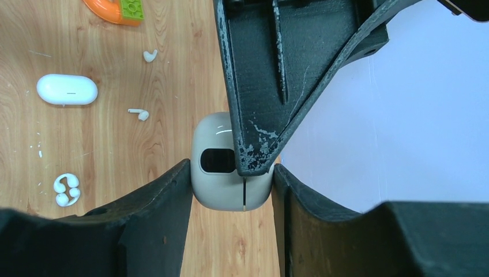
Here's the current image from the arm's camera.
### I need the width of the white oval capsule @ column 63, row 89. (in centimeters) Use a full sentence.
To grasp the white oval capsule @ column 63, row 89, the gripper must open about 4.0 centimeters.

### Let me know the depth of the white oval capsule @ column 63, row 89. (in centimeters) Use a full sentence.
The camera is separated from the white oval capsule @ column 63, row 89 by 31.9 centimeters.

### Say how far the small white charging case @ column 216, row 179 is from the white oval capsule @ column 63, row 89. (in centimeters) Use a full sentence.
The distance of the small white charging case @ column 216, row 179 from the white oval capsule @ column 63, row 89 is about 30.5 centimeters.

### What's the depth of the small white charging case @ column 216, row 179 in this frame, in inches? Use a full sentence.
Looking through the camera, the small white charging case @ column 216, row 179 is about 4.9 inches away.

